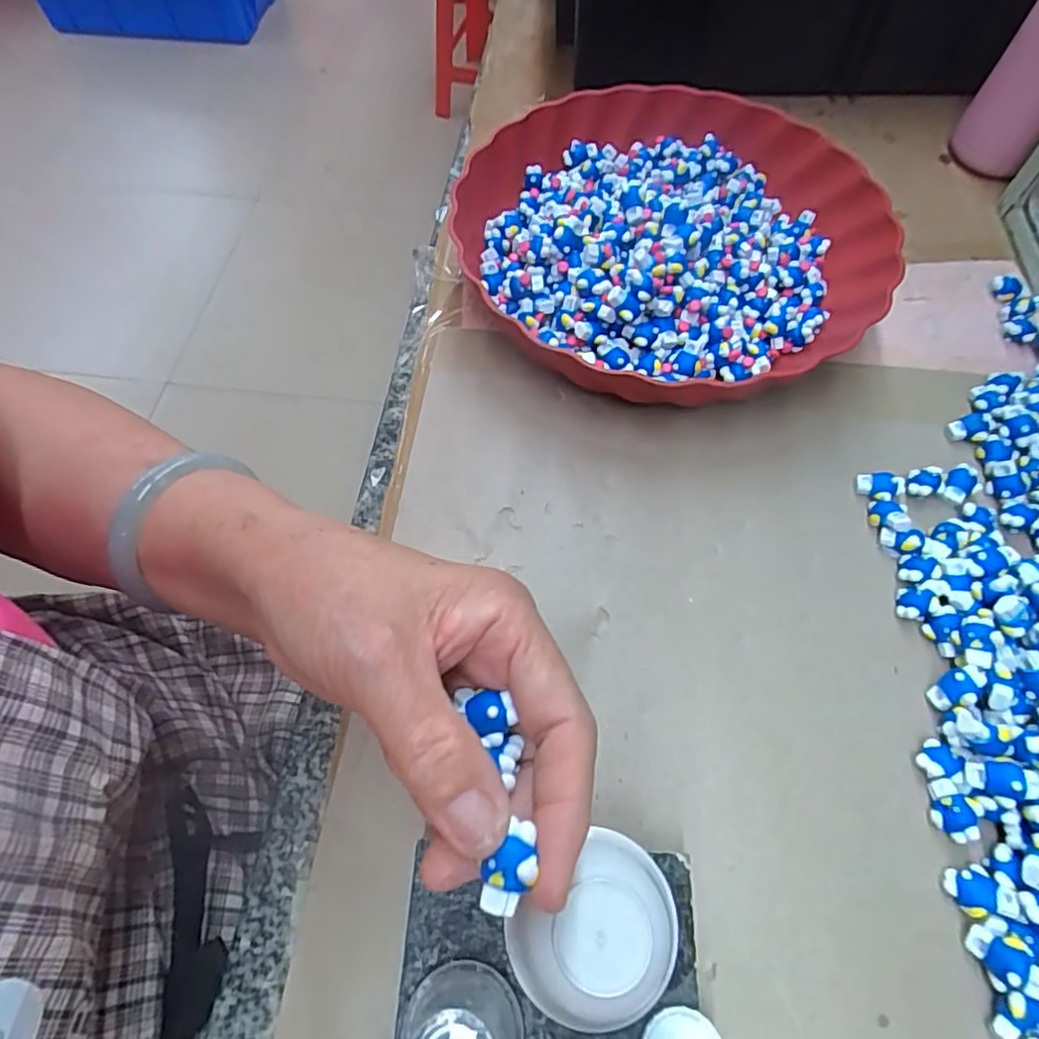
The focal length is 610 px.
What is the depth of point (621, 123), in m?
0.341
